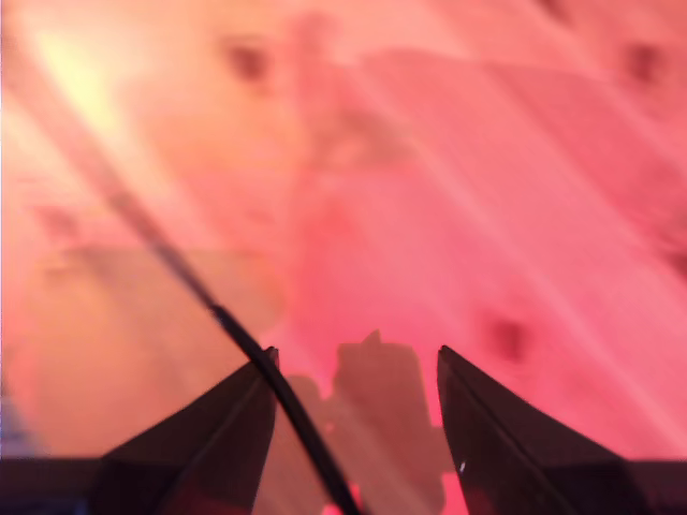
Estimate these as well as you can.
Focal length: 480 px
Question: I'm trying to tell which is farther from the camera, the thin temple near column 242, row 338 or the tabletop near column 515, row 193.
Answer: tabletop

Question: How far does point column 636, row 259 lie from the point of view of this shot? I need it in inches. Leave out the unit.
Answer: 8.2

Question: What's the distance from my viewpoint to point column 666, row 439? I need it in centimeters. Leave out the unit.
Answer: 18.9

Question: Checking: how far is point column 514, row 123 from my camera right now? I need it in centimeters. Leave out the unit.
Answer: 21.7

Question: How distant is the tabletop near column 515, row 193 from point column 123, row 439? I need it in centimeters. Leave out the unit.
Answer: 17.7

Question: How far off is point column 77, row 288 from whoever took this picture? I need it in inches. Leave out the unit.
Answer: 6.9

